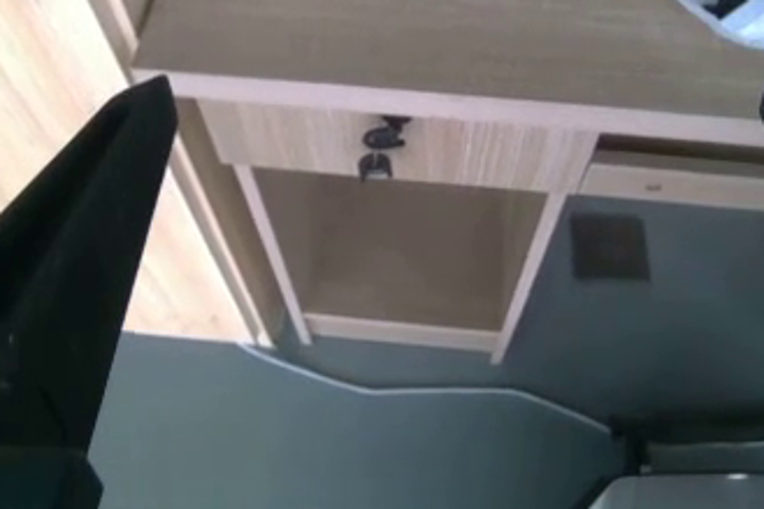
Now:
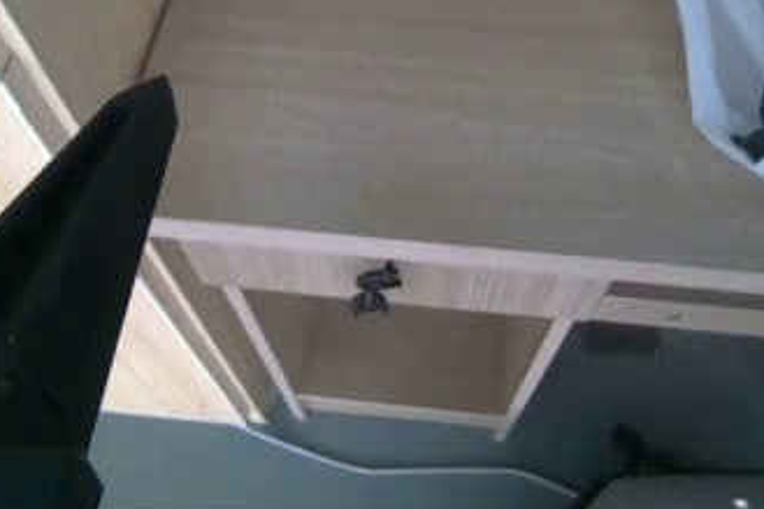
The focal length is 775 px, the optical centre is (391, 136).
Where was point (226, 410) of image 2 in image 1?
[236, 324]
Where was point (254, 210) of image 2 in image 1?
[272, 66]
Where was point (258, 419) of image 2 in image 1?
[267, 343]
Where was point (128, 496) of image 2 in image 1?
[143, 413]
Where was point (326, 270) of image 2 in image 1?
[334, 137]
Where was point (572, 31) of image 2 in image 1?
out of view
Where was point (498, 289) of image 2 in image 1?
[492, 156]
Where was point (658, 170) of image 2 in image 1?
[636, 35]
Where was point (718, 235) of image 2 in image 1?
[689, 87]
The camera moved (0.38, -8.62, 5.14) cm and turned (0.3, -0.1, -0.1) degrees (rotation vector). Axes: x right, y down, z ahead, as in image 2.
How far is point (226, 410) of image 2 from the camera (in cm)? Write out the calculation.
Same point in image 1: (236, 324)
Lens distortion: small
Corrected for the turn = (236, 324) rotated by (-0.3, 0.1, 0.1) degrees = (237, 328)
Shift in y = 328 - 410 = -82 px
Pixels from centre = 328 - 136 = 192 px
Depth = (focal length * move down - pixels from centre * move ahead) / shift = (775 * (-8.62) - 192 * 5.14) / (-82) = (-6680.5 - 986.88) / (-82) = -7667.38 / (-82) = 93.5 cm
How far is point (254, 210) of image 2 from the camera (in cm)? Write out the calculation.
Same point in image 1: (272, 66)
Lens distortion: small
Corrected for the turn = (272, 66) rotated by (-0.3, 0.1, 0.1) degrees = (274, 70)
Shift in y = 70 - 210 = -140 px
Pixels from centre = 70 - 136 = -66 px
Depth = (focal length * move down - pixels from centre * move ahead) / shift = (775 * (-8.62) - (-66) * 5.14) / (-140) = (-6680.5 - (-339.24)) / (-140) = -6341.26 / (-140) = 45.3 cm
